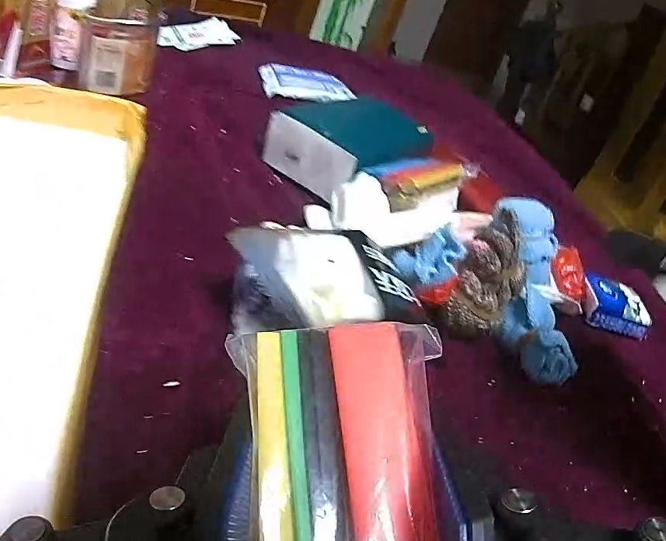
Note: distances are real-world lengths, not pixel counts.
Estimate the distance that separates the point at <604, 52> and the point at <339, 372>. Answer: About 382.8 cm
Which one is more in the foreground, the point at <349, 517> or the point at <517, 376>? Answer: The point at <349, 517>
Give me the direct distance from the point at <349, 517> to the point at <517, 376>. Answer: About 24.0 cm
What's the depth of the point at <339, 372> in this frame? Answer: About 9.7 cm
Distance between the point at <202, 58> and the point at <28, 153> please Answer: About 34.1 cm
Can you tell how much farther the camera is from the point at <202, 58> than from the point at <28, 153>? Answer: About 27.9 cm
